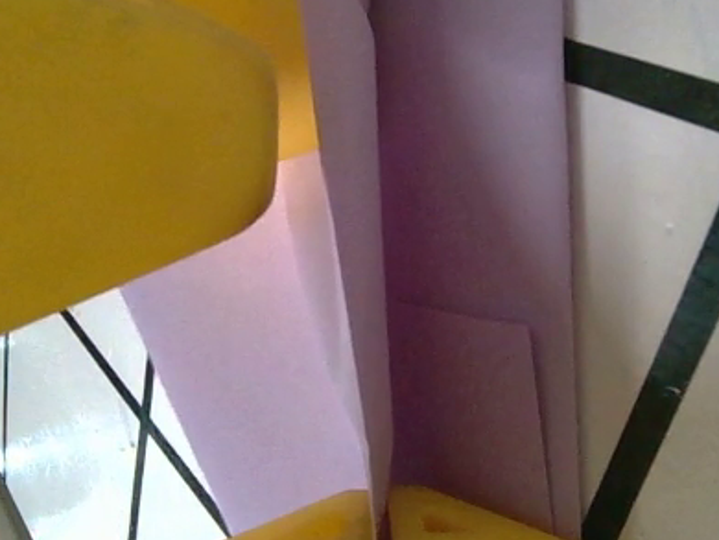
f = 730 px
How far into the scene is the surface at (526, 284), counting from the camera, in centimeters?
8.0 centimeters

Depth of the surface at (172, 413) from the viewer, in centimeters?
15.4 centimeters

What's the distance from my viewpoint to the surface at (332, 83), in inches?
3.2 inches

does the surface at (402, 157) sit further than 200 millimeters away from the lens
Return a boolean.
false

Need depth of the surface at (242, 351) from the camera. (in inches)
5.0 inches

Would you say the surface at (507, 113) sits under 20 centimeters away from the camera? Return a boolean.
true

